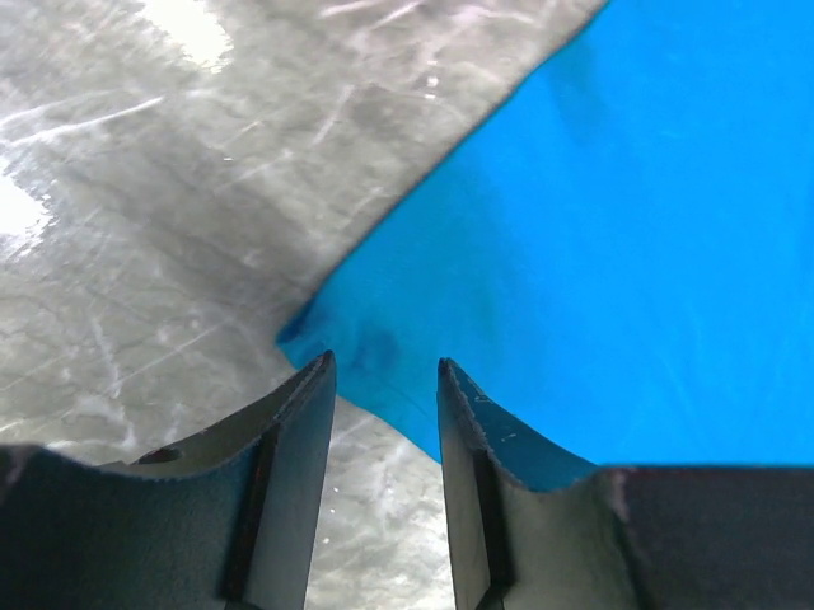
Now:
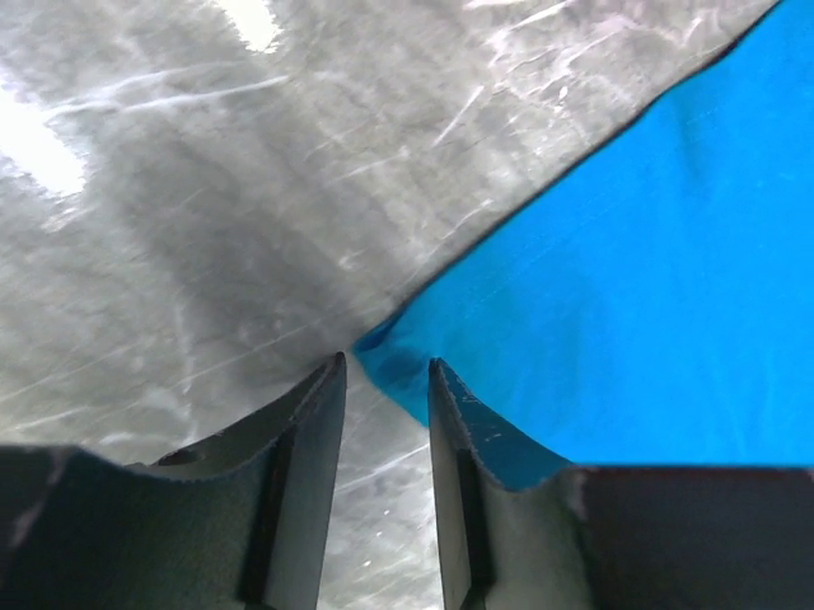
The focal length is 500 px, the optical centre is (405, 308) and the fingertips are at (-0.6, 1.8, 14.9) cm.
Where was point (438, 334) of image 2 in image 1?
[352, 317]
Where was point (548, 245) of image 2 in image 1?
[447, 221]
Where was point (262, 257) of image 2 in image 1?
[168, 264]
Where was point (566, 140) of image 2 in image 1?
[445, 124]
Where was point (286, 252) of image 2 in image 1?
[190, 257]
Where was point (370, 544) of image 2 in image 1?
[326, 521]
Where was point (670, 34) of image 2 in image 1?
[528, 18]
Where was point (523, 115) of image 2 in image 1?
[397, 106]
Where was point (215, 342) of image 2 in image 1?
[137, 347]
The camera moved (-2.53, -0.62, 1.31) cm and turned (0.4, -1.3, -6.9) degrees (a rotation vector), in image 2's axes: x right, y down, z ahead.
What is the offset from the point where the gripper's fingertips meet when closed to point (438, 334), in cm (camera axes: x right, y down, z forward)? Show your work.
In image 1: (352, 317)
Lens distortion: small
Without the rotation = (352, 317) rotated by (-0.4, 1.3, 6.9) degrees = (363, 315)
Parallax in x = 363 - 438 = -75 px
Pixels from centre = 363 - 405 = -42 px
Depth = (focal length × move right - pixels from centre × move ahead) / parallax = (500 × (-2.53) - (-42) × 1.31) / (-75) = (-1265 - (-55.02)) / (-75) = -1209.98 / (-75) = 16.1 cm
Right of the camera = (x - centre x) × depth / focal length = (438 - 405) × 16.1 / 500 = 1.1 cm
Down from the camera = (y - centre y) × depth / focal length = (334 - 308) × 16.1 / 500 = 0.8 cm
From the fingertips = (right, down, depth) - fingertips = (1.1, 0.8, 16.1) - (-0.6, 1.8, 14.9) = (1.7, -1.0, 1.2) cm
Between the fingers? maybe
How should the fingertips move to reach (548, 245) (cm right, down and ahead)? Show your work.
In image 1: (447, 221)
Lens distortion: small
Without the rotation = (447, 221) rotated by (-0.4, 1.3, 6.9) degrees = (468, 231)
Parallax in x = 468 - 548 = -80 px
Pixels from centre = 468 - 405 = 63 px
Depth = (focal length × move right - pixels from centre × move ahead) / parallax = (500 × (-2.53) - 63 × 1.31) / (-80) = (-1265 - 82.53) / (-80) = -1347.53 / (-80) = 16.8 cm
Right of the camera = (x - centre x) × depth / focal length = (548 - 405) × 16.8 / 500 = 4.8 cm
Down from the camera = (y - centre y) × depth / focal length = (245 - 308) × 16.8 / 500 = -2.1 cm
From the fingertips = (right, down, depth) - fingertips = (4.8, -2.1, 16.8) - (-0.6, 1.8, 14.9) = (5.4, -3.9, 1.9) cm
Between the fingers? no
